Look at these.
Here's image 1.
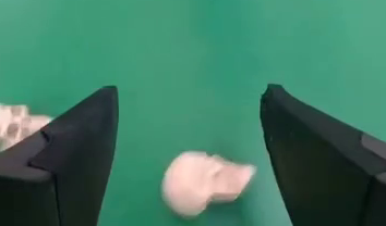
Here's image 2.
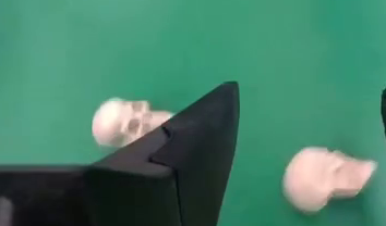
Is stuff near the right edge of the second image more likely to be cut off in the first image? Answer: no
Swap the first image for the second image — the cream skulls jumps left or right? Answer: right
